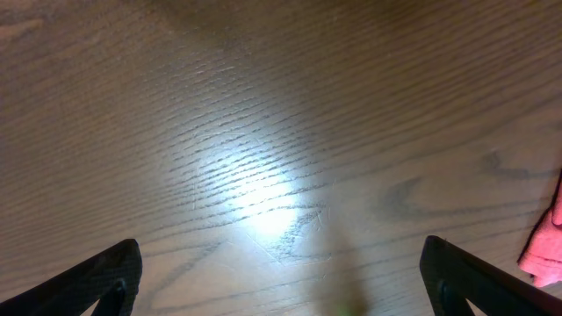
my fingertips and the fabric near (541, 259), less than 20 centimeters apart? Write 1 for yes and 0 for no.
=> 0
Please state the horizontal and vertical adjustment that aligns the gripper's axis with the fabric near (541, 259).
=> right 22.3 centimeters, down 10.8 centimeters
